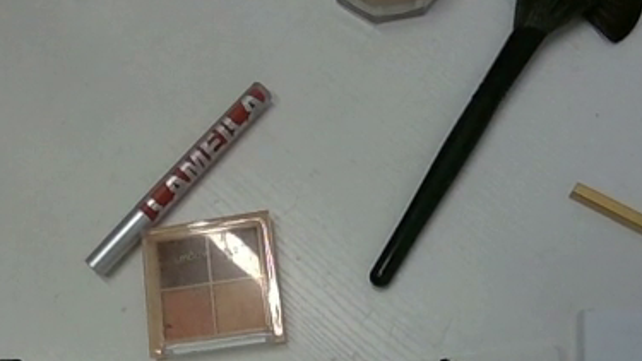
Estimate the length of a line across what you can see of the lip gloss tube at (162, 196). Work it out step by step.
Physical size ≈ 13.2 cm
Endpoints: (92, 269), (267, 89)
Size in the image = sqrt((267 - 92)^2 + (269 - 89)^2) = 251 px
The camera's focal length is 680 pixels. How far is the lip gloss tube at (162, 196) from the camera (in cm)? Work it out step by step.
Depth = focal length * physical size / size in the image = 680 * 13.2 / 251 = 35.8 cm
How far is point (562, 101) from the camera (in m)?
0.33
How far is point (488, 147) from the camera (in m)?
0.34
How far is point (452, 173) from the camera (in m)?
0.33
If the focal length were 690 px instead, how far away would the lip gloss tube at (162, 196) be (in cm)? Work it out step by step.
Depth = focal length * physical size / size in the image = 690 * 13.2 / 251 = 36.3 cm
